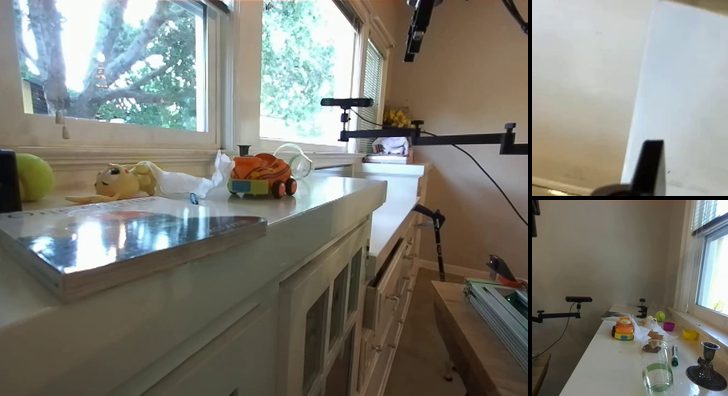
Operator: Give me the depth of the surface at column 704, row 131. Roughly is fine. Say it as you would aloud.
Robot: Four hundred ninety-five millimetres.
Operator: What's the range from the camera to the surface at column 727, row 165? Roughly is fine. Say it as you would aloud.
Robot: Five hundred ten millimetres.
Operator: Tell me how far into the scene the surface at column 719, row 60 sits, measured from the camera. Roughly is fine. Say it as you would aloud.
Robot: Four hundred fifty-one millimetres.
Operator: Where along the depth axis is the surface at column 691, row 22, counting from the camera? Roughly is fine. Say it as you would aloud.
Robot: Four hundred thirty-nine millimetres.
Operator: Please report the distance between the lens and the surface at column 576, row 36. Roughly is fine. Say it as you would aloud.
Robot: Seven hundred ten millimetres.
Operator: Determine whether the surface at column 637, row 183 is positioned at a distance of less than 300 millimetres from the camera.
Robot: Yes.
Operator: How far does the surface at column 713, row 125 lie from the point of view of this shot? Roughly is fine. Say it as you would aloud.
Robot: Four hundred eighty-nine millimetres.
